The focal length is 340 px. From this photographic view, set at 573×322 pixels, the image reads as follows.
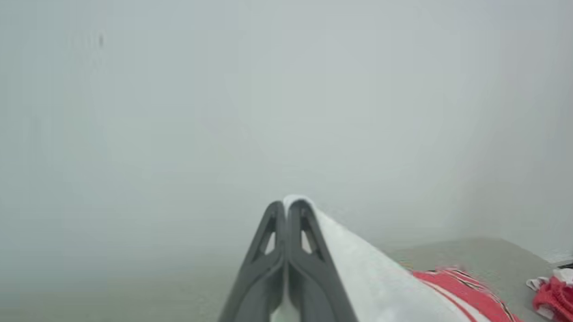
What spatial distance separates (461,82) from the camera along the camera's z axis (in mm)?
670

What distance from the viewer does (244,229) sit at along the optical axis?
23.66 inches

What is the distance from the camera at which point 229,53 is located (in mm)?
490

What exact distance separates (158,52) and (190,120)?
0.102m

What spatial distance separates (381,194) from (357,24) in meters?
0.333

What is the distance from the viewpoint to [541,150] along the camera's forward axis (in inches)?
32.82

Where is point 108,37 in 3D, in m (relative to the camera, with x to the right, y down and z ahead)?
(-0.227, -0.157, 0.426)

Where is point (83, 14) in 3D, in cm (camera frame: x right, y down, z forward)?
(-24.9, -18.0, 40.7)

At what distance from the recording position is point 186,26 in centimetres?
45.6

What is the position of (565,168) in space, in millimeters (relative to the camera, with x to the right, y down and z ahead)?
(750, 21, 893)

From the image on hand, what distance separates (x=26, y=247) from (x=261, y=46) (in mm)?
453

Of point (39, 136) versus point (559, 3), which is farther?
point (559, 3)

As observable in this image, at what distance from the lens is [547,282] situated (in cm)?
43.2

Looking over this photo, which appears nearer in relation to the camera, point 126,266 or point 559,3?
point 126,266

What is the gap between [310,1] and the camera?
50.7 centimetres

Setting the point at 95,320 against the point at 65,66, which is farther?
the point at 65,66

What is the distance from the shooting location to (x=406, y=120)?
654 mm

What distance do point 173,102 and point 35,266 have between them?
1.064ft

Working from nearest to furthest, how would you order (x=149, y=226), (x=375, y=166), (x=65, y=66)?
(x=65, y=66) → (x=149, y=226) → (x=375, y=166)

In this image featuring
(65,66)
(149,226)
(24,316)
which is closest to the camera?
(24,316)

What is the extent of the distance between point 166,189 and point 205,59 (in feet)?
0.684

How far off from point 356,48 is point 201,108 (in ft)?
0.891

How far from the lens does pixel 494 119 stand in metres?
0.738
